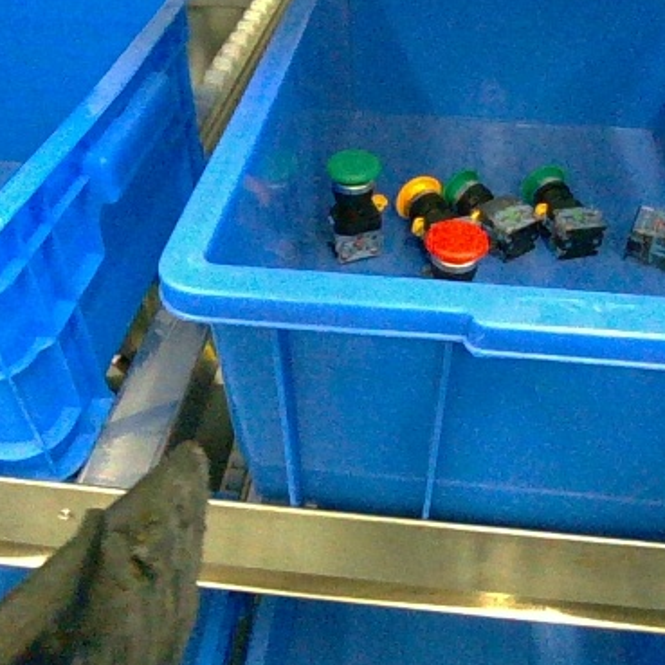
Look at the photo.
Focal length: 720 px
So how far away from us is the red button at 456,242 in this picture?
Approximately 49.2 centimeters.
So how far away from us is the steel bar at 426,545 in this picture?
Approximately 34.7 centimeters.
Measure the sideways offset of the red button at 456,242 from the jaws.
Right 4.9 centimeters.
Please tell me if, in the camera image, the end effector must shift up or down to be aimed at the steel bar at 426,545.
Down.
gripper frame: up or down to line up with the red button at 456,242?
Down.
